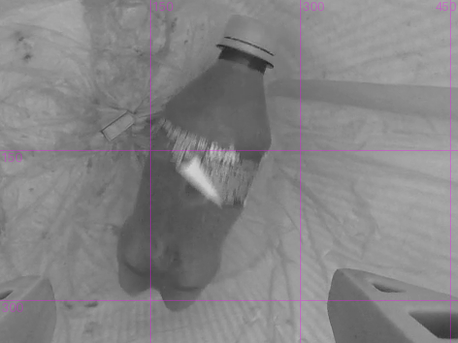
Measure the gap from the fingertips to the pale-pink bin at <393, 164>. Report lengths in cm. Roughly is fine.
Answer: about 12 centimeters
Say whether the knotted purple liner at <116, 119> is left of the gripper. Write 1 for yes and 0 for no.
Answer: 1
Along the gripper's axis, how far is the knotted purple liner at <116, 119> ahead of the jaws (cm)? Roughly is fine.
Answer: about 16 centimeters
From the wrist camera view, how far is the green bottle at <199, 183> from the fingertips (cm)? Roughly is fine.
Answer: about 9 centimeters
